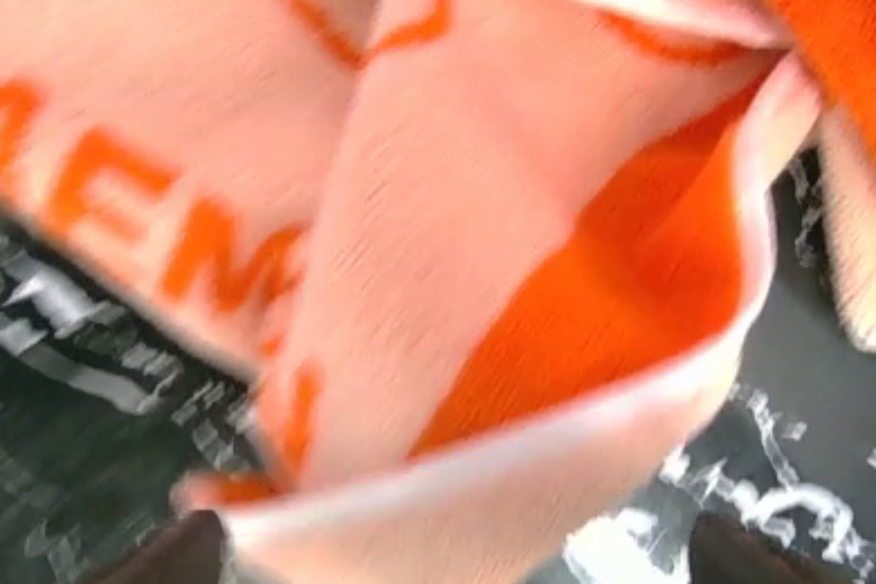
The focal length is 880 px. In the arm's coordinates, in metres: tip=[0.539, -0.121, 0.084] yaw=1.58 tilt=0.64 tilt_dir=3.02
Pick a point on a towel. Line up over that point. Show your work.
Towel: at (425, 142)
Spot straight below the gripper: (452, 535)
Offset right in the picture: about -0.001 m
Offset up in the picture: about 0.066 m
Picture right, in the arm's axes = (cos(yaw), sin(yaw)) = (cos(1.58), sin(1.58)) = (-0.009, 1.000)
Picture up, in the arm's axes = (-sin(yaw), cos(yaw)) = (-1.000, -0.009)
Move = offset right * picture right + offset up * picture up = -0.001 * (-0.009, 1.000) + 0.066 * (-1.000, -0.009) = (-0.066, -0.002) m
Target = tip + move = (0.539, -0.121) + (-0.066, -0.002) = (0.473, -0.123) m
Length of the move = sqrt((-0.066)^2 + (-0.002)^2) = 0.066 m
Lined up before the move (within 0.02 m)? 0.066 >= 0.02, so no
